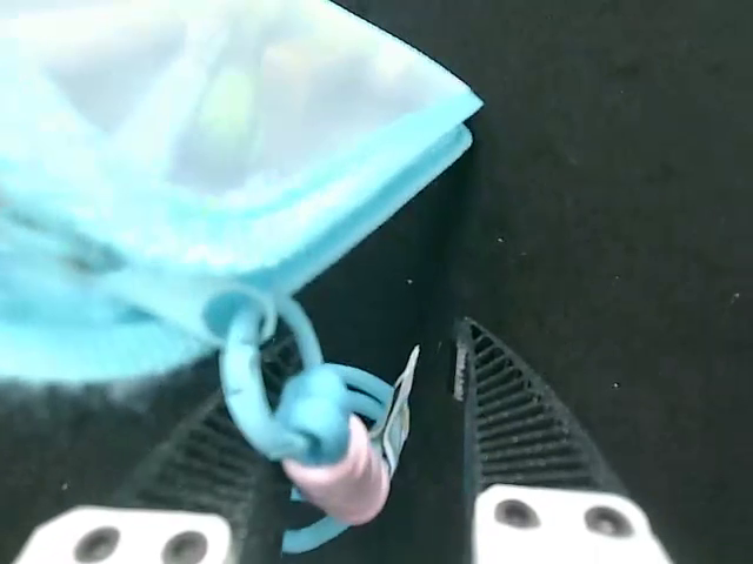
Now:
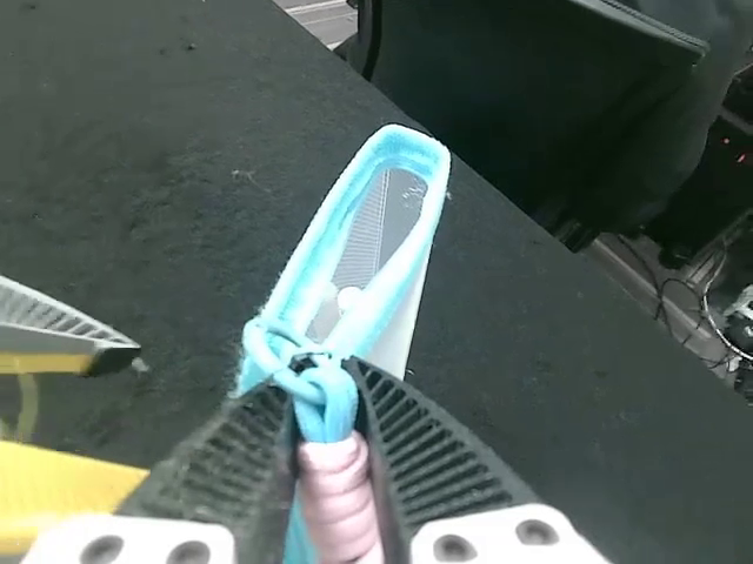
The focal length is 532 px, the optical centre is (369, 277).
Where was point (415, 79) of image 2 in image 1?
out of view
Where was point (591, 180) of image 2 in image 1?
out of view
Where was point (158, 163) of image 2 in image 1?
out of view
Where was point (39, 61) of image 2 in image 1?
out of view
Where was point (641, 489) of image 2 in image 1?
out of view
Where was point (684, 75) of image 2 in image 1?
out of view
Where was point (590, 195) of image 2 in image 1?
out of view
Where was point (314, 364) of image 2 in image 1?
moved
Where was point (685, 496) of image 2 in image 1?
out of view
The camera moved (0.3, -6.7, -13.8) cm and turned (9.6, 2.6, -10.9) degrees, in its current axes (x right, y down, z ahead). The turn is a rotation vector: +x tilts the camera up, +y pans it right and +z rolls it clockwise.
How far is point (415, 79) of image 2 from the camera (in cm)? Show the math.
Match in image 1: out of view, so can't triangulate
Depth by eye ≈ 68.3 cm
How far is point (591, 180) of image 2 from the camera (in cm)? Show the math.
Match in image 1: out of view, so can't triangulate
Depth by eye ≈ 69.4 cm
